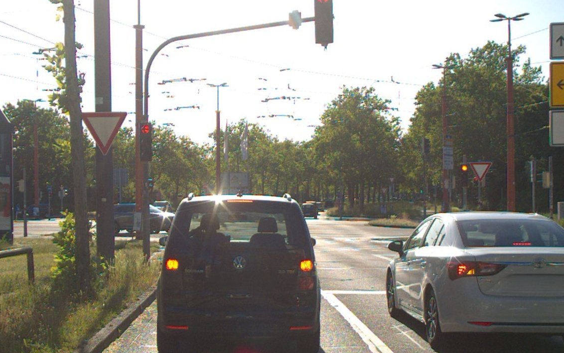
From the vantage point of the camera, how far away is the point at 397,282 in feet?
37.3

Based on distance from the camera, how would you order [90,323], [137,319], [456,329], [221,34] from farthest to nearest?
[221,34]
[137,319]
[90,323]
[456,329]

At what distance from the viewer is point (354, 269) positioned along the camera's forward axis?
20278 millimetres

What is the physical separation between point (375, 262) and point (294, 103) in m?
14.4

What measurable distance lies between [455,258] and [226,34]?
10.4m

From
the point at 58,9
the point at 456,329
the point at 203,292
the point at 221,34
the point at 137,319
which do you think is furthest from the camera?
the point at 221,34

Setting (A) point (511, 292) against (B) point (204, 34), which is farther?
(B) point (204, 34)

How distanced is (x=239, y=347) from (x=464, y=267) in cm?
252

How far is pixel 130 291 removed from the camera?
12740 millimetres

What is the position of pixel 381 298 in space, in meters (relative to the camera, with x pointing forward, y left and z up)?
(13.82, -1.68, -1.98)

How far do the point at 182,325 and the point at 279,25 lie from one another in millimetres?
10672

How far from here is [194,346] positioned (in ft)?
27.7

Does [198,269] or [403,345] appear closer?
[198,269]

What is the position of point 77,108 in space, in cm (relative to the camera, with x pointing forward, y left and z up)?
(1226, 313, 99)

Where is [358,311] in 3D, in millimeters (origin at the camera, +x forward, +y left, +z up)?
(12027, -1126, -1902)

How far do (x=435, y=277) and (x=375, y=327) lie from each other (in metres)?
1.72

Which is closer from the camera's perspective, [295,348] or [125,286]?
[295,348]

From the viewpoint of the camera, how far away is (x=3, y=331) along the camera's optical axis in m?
8.08

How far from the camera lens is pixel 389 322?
10935mm

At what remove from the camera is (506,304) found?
26.9 ft

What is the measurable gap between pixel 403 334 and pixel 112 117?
694cm

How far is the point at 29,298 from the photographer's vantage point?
31.9 ft

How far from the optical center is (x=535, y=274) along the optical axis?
8.27m
